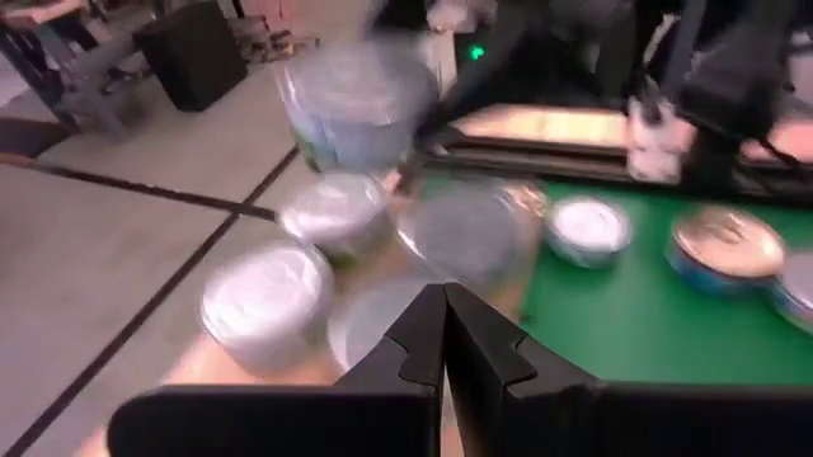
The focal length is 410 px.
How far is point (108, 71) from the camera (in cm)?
304.3
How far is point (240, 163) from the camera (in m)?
2.37
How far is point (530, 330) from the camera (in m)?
0.40
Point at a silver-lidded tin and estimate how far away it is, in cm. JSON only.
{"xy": [588, 222], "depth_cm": 44.6}
